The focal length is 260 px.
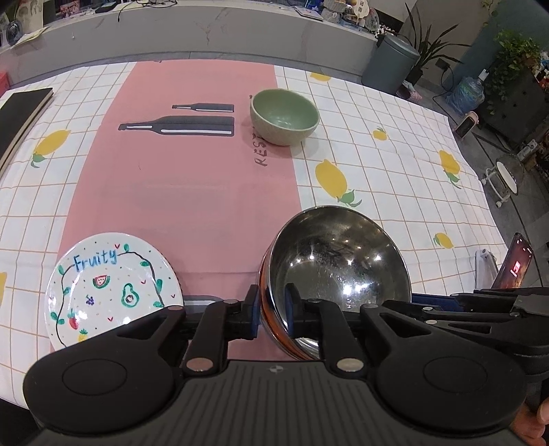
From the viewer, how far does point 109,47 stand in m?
0.92

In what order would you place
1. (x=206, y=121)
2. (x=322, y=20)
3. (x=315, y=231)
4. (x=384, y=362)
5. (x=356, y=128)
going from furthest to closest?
(x=322, y=20) > (x=356, y=128) > (x=206, y=121) > (x=315, y=231) > (x=384, y=362)

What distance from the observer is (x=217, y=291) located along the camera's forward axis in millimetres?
241

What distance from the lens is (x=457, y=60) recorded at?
1.07 meters

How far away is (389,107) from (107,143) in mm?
564

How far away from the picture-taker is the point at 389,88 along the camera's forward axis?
1289 millimetres

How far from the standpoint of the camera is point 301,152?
1.168 ft

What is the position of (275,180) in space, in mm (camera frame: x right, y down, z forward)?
(0, -61, 320)

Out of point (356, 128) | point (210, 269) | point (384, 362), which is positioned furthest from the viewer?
point (356, 128)

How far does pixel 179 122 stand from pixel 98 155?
0.13 m

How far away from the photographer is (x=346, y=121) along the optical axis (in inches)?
16.62

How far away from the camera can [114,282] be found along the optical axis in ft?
0.65

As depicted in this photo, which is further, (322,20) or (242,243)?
(322,20)

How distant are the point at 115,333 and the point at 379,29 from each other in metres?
1.89

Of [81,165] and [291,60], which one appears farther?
[291,60]

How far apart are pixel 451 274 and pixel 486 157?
203.4cm

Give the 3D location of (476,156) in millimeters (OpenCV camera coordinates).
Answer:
(1518, -549, 1447)

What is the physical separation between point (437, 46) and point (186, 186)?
1935 mm

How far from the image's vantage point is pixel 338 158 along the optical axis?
0.37 meters

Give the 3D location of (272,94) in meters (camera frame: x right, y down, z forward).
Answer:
(-0.004, -0.194, 0.335)

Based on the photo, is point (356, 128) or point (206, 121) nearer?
point (206, 121)

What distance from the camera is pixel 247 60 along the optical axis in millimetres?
1185

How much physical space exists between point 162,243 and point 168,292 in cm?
6.3
